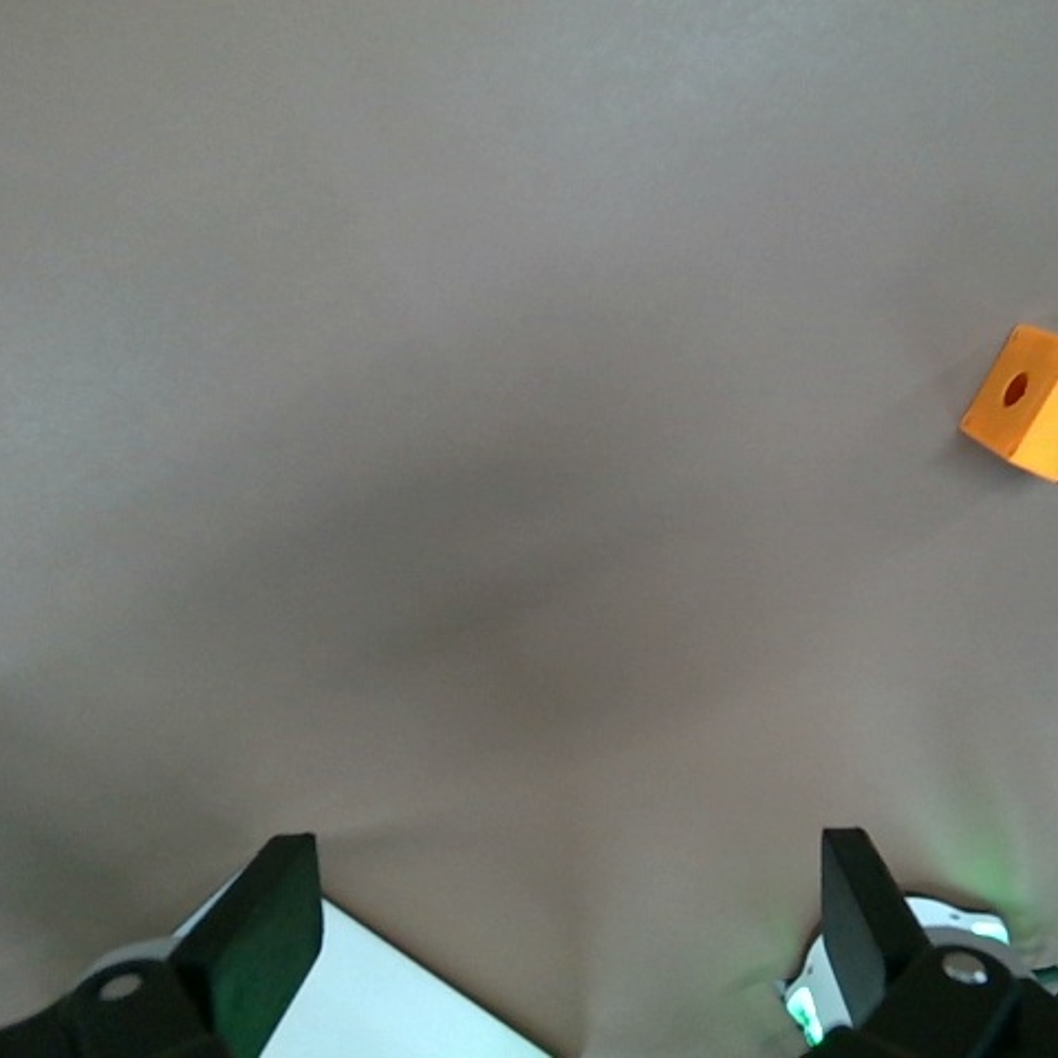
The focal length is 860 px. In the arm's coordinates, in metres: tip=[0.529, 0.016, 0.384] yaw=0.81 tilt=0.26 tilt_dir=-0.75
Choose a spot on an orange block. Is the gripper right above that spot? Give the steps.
Orange block: at (1050, 386)
Going straight down, the gripper lands at: (600, 400)
Offset right in the image ≈ 0.244 m
Offset up in the image ≈ 0.019 m
Image right, in the arm's axes = (cos(yaw), sin(yaw)) = (cos(0.81), sin(0.81)) = (0.689, 0.724)
Image up, in the arm's axes = (-sin(yaw), cos(yaw)) = (-0.724, 0.689)
Move = offset right · image right + offset up · image up = 0.244 · (0.689, 0.724) + 0.019 · (-0.724, 0.689) = (0.154, 0.190) m
Goal = tip + move = (0.529, 0.016) + (0.154, 0.190) = (0.683, 0.206) m
Distance to move = √(0.154² + 0.190²) = 0.245 m
Lined up (within 0.02 m)? 0.245 ≥ 0.02, so no
